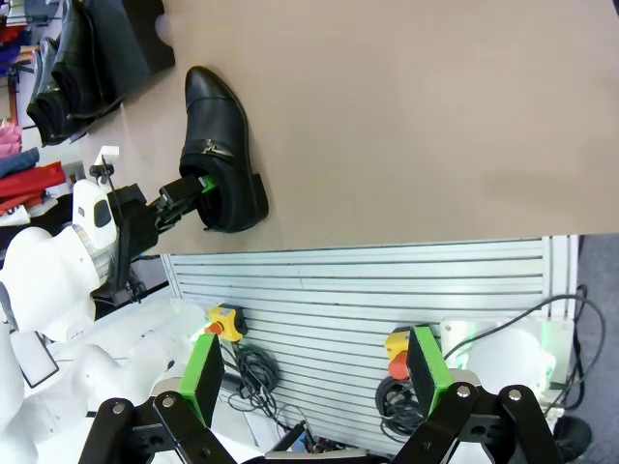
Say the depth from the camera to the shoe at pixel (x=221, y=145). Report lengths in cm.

It's 47.1 cm away.

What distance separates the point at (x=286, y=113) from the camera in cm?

46.8 cm, roughly.

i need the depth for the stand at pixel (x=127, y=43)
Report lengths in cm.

Looks like 49.4 cm.

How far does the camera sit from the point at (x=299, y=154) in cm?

48.0 cm, roughly.

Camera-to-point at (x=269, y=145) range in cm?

Maybe 50.3 cm.

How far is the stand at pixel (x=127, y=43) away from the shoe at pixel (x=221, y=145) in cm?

Roughly 29.4 cm.

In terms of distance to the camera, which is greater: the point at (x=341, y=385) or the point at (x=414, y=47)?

The point at (x=341, y=385) is further away.

